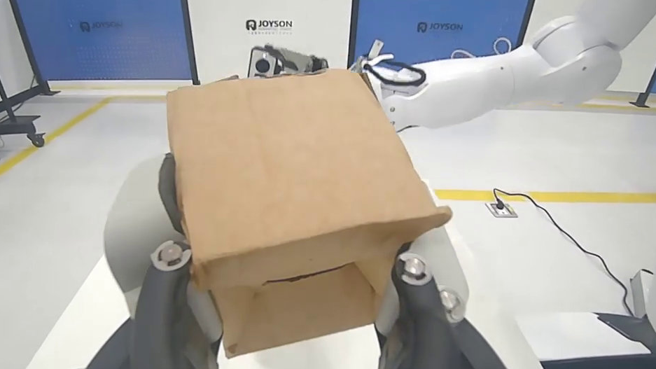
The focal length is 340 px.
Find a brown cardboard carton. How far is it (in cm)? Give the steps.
Position in the image: (299, 190)
Opposite edges: (183, 226), (421, 181)
Apparent span = sqrt((421 - 183)^2 + (226 - 181)^2) = 242 px
Real span: about 6.7 cm
Depth = focal length * real span / apparent span = 340 * 6.7 / 242 = 9.4 cm
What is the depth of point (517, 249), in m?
1.45
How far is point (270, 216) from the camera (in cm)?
8.7
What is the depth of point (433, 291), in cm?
8.4
